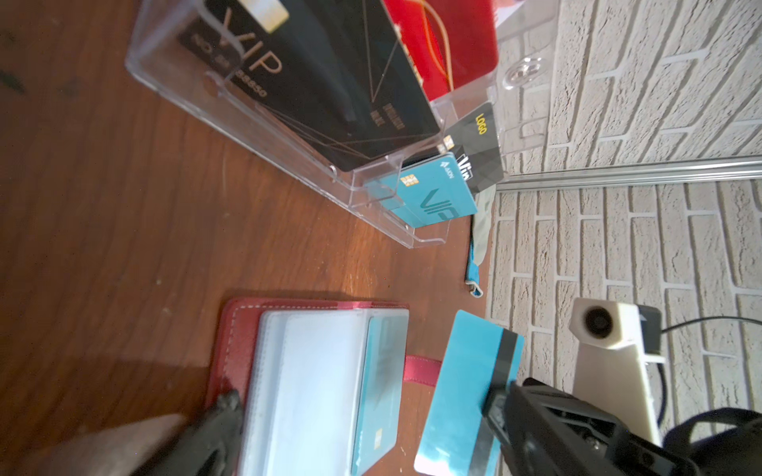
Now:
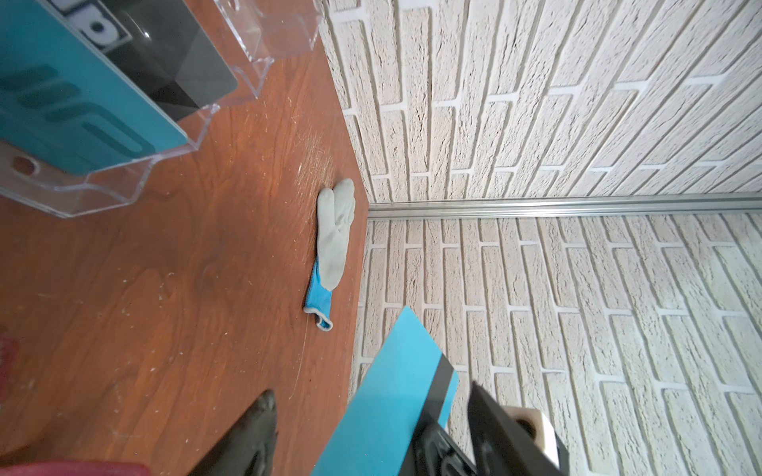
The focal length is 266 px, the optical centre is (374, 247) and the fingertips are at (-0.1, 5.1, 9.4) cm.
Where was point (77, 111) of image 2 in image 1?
[442, 209]
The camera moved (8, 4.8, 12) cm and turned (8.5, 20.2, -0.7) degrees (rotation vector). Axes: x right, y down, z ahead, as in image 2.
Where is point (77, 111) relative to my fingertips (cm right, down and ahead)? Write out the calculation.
In image 1: (442, 209)
Lens distortion: small
Corrected for the turn = (442, 209) rotated by (-8.5, -20.2, 0.7) degrees = (347, 250)
Shift in x = 347 - 77 = 270 px
Pixels from centre = 347 - 374 = -27 px
Depth = (focal length × move right - pixels from centre × move ahead) / shift = (266 × 8 - (-27) × 12) / 270 = (2128 - (-324)) / 270 = 2452 / 270 = 9.1 cm
Right of the camera ≈ -10.1 cm
Down from the camera ≈ -4.4 cm
From the fingertips = (right, down, depth) - fingertips = (-10.1, -4.4, 9.1) - (-0.1, 5.1, 9.4) = (-10.0, -9.5, -0.3) cm
Between the fingers? no
